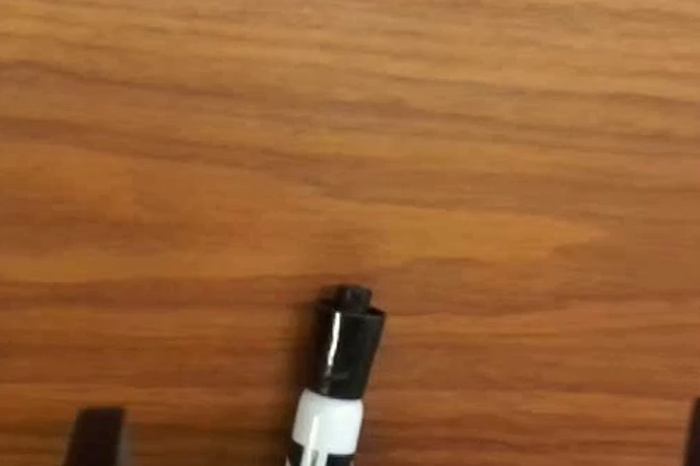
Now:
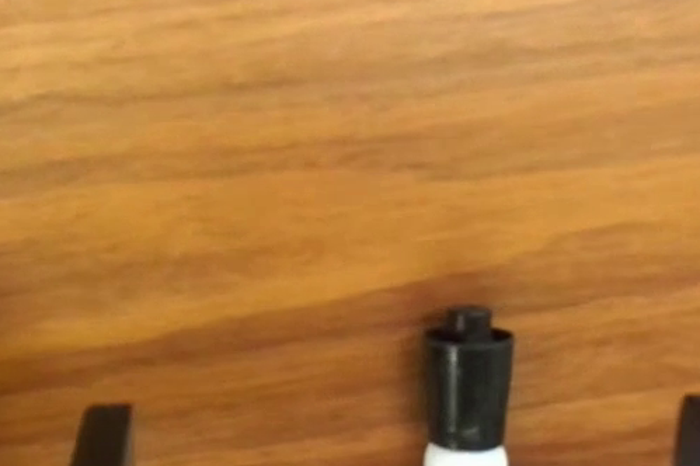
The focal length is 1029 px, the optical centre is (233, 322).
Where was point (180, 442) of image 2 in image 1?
[86, 373]
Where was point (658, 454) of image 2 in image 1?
[457, 441]
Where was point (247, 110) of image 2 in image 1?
[194, 110]
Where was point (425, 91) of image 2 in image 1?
[336, 126]
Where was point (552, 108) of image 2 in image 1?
[428, 159]
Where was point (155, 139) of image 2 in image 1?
[114, 118]
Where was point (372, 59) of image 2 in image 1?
[300, 92]
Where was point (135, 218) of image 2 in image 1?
[84, 179]
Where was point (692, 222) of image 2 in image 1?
[513, 266]
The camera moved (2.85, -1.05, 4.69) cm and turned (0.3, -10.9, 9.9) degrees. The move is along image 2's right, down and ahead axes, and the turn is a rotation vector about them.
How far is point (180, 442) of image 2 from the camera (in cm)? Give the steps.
Same point in image 1: (86, 373)
Lens distortion: small
Without the rotation = (86, 373) rotated by (-0.3, 10.9, -9.9) degrees = (293, 385)
Disparity in x = 293 - 180 = 113 px
Pixels from centre = 293 - 233 = 60 px
Depth = (focal length × move right - pixels from centre × move ahead) / disparity = (1029 × 2.85 - 60 × 4.69) / 113 = (2932.65 - 281.4) / 113 = 2651.25 / 113 = 23.5 cm
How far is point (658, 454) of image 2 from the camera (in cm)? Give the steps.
Same point in image 1: (457, 441)
Lens distortion: small
Without the rotation = (457, 441) rotated by (-0.3, 10.9, -9.9) degrees = (692, 394)
Disparity in y = 394 - 454 = -60 px
Pixels from centre = 394 - 322 = 72 px
Depth = (focal length × move down - pixels from centre × move ahead) / disparity = (1029 × (-1.05) - 72 × 4.69) / (-60) = (-1080.45 - 337.68) / (-60) = -1418.13 / (-60) = 23.6 cm
